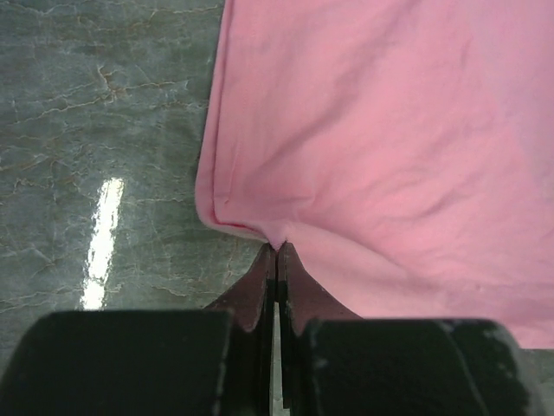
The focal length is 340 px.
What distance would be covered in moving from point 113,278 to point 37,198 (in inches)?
2.46

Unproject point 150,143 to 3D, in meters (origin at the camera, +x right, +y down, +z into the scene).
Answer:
(-0.081, -0.040, 0.208)

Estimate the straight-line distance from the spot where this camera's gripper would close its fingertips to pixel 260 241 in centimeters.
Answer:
8.6

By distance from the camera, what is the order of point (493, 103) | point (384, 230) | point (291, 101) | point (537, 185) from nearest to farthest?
point (291, 101), point (384, 230), point (493, 103), point (537, 185)

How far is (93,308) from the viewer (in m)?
0.212

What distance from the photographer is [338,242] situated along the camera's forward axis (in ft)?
0.813

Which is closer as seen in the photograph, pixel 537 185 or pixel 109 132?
pixel 109 132

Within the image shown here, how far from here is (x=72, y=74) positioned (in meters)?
0.191

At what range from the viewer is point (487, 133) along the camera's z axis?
0.951 ft

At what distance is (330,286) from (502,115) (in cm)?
21.5

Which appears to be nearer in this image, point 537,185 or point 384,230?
point 384,230

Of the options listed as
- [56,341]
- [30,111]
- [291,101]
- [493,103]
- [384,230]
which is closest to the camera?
[56,341]

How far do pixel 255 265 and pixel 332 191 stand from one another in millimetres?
141

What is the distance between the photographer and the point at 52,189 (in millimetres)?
193

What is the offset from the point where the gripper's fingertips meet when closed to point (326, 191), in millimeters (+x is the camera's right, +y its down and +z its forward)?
(34, -31, 93)

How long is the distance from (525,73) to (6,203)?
0.404 metres

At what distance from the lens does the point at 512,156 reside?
301mm

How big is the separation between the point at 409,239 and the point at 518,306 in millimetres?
146

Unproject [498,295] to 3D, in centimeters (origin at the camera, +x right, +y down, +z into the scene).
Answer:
(19.8, 7.9, 30.7)

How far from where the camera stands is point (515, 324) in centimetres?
30.9

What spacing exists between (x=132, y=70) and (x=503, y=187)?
0.310 m

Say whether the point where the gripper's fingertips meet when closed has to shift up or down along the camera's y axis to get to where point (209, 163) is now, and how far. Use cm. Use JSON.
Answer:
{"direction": "up", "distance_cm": 4.8}

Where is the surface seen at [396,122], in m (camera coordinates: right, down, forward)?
(0.087, -0.066, 0.259)

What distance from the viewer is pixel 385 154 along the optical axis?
0.257 meters

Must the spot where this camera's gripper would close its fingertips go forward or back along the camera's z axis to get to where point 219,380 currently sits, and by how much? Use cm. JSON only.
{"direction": "back", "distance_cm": 11.4}

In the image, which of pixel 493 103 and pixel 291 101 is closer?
pixel 291 101

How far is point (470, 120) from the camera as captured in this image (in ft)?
0.929
